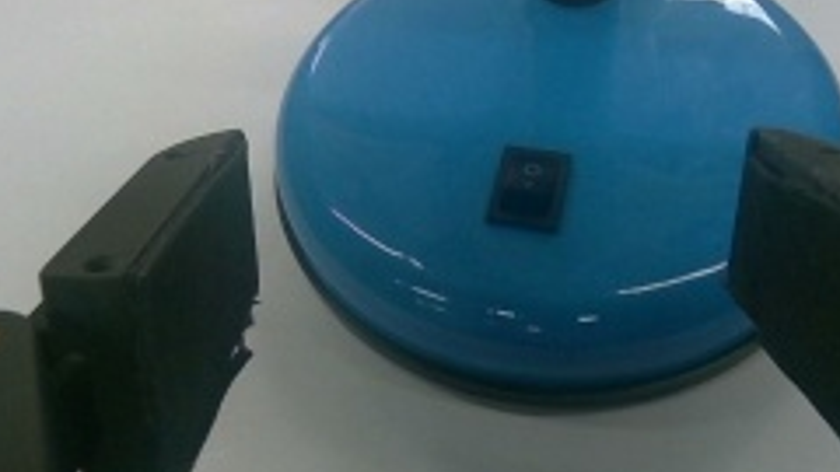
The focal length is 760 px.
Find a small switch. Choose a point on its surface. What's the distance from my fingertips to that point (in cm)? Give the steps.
Where the fingertips would meet: pixel (500, 232), depth ≈ 11.2 cm
Small switch: pixel (530, 180), depth ≈ 16.5 cm
Forward = object depth - fingertip depth = 16.5 - 11.2 = 5.3 cm
Right of the fingertips ≈ 1.1 cm
Down from the fingertips ≈ -0.8 cm
Distance = √(forward² + right² + down²) = √(5.3² + 1.1² + (-0.8)²) = 5.5 cm
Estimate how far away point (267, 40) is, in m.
0.24
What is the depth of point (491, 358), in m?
0.15
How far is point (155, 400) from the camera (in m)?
0.07
